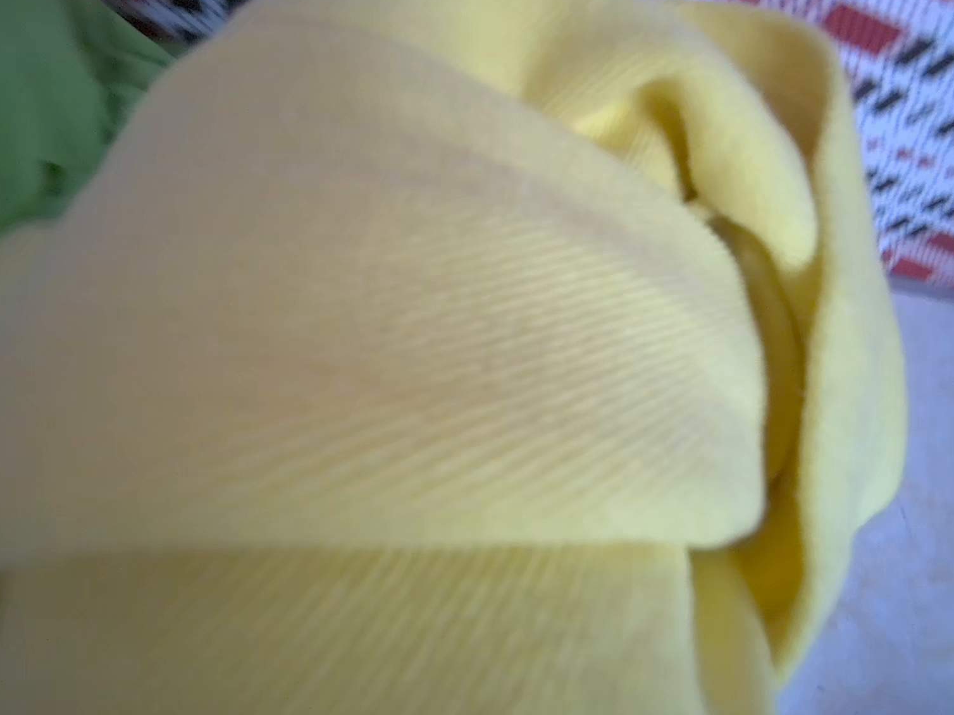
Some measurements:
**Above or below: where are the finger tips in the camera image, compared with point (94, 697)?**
Above

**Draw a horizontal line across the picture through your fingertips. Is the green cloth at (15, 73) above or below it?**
Above

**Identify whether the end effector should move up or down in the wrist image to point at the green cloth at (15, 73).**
Up

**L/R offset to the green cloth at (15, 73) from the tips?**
Left: 0.184 m

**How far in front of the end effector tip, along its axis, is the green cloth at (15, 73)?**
0.136 m

